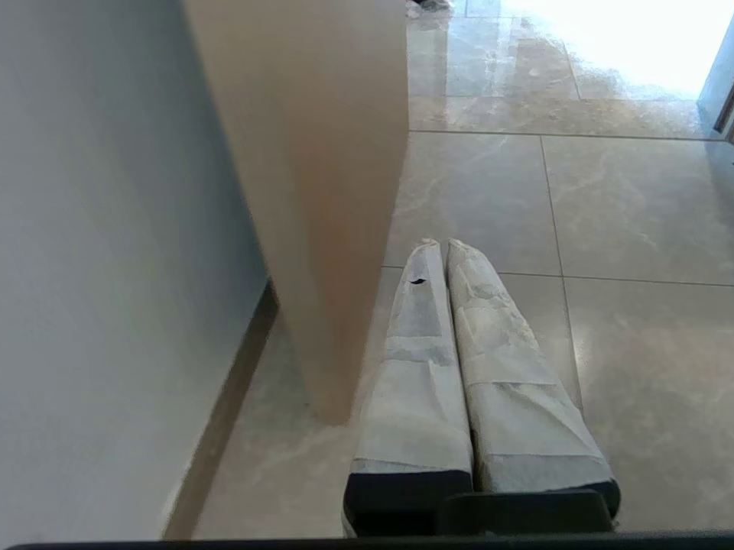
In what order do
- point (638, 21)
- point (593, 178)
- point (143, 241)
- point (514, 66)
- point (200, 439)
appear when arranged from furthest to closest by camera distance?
point (638, 21), point (514, 66), point (593, 178), point (200, 439), point (143, 241)

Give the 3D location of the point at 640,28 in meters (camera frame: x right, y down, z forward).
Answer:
(1.176, -1.062, 2.080)

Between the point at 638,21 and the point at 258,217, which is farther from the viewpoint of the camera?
the point at 638,21

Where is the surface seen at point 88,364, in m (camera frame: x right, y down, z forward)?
(-0.294, 0.095, 0.546)

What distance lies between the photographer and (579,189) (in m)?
1.294

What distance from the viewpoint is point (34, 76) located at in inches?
17.99

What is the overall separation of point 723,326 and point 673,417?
0.264m

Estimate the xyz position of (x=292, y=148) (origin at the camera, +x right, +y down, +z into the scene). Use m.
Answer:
(-0.073, -0.124, 0.499)

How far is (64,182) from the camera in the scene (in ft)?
1.632

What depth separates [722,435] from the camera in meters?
0.786

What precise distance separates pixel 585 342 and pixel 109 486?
2.662 feet

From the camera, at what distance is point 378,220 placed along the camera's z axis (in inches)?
41.52

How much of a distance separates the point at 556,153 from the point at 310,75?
1084 millimetres

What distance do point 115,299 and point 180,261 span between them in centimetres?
14.2

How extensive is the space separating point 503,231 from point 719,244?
0.499 metres

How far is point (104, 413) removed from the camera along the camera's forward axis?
0.575m

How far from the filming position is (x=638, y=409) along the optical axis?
32.84 inches

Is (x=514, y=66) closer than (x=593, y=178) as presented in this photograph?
No

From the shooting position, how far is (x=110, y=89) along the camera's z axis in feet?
1.814

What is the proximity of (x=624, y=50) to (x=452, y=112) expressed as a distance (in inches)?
34.35

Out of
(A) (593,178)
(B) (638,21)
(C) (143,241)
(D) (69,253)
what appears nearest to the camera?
(D) (69,253)

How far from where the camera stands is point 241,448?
0.851 m

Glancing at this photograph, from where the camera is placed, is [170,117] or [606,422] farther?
[606,422]
